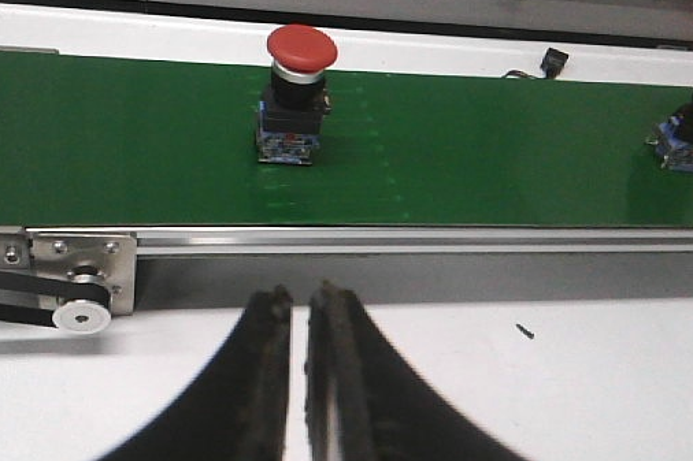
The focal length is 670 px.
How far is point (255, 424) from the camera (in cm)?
7.3
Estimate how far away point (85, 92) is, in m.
0.41
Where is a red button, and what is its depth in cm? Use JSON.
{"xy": [299, 47], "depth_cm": 35.4}
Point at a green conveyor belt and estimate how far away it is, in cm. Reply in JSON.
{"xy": [10, 138], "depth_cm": 37.0}
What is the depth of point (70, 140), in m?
0.38
